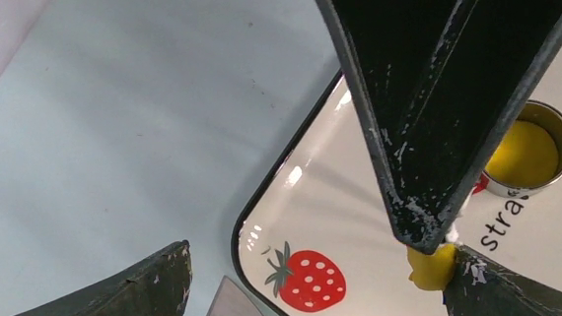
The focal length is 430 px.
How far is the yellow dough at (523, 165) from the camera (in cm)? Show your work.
True size: about 4.4 cm
Opposite edges: (511, 185), (545, 131)
Size in the image = sqrt((545 - 511)^2 + (185 - 131)^2) = 64 px
Distance = focal length * true size / size in the image = 430 * 4.4 / 64 = 29.6 cm
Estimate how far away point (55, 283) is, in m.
0.384
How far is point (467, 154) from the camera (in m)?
0.113
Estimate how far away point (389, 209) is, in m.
0.125
